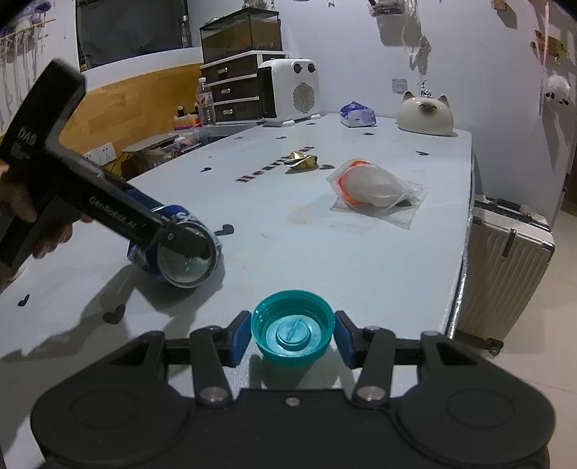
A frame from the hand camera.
Q1. What distance is the suitcase at pixel [505, 274] from the camera at (m)? Just the number.
A1. 0.665

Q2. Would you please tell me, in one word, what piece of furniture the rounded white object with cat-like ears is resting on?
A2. Table

Q3. What's the depth of the can at pixel [180, 269] in this frame (m)? Just the number.
A3. 0.199

Q4. Is it the case that the point at [292, 171] is closer to the camera than the teal bottle cap at pixel [292, 334]? True or false?
A4. False.

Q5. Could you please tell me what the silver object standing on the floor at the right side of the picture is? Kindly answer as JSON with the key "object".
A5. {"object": "suitcase"}

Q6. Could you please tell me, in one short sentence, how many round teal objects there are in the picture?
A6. There is one round teal object.

Q7. How far is the point at [167, 253] from me, looking through this camera (m)? Just the number.
A7. 0.187

